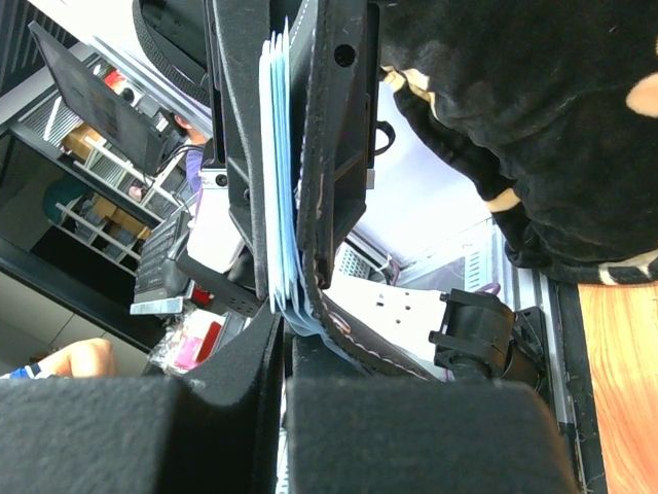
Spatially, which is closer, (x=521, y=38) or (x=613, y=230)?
(x=521, y=38)

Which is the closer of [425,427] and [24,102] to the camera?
[425,427]

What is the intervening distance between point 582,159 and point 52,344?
15.987 ft

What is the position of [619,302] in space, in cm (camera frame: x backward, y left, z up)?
(-49.8, -31.8, -6.0)

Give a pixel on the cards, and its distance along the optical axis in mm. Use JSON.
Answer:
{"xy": [279, 175], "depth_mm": 128}

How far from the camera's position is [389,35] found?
0.39 metres

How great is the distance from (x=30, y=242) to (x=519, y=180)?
4.87 m

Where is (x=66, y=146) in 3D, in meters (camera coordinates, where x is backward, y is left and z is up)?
(-4.104, 2.533, 0.967)

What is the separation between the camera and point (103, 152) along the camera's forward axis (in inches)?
159.70

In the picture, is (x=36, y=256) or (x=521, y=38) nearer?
(x=521, y=38)

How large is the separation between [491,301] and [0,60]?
4.60m

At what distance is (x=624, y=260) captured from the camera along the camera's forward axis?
1.655 feet

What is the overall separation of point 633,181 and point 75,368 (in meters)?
1.17

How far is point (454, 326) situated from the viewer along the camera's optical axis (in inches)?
17.88

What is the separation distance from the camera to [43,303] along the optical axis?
3.84 m

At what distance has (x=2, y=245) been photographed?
3.67 metres

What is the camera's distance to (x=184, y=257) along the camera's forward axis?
1.601ft

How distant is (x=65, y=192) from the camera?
4.42m
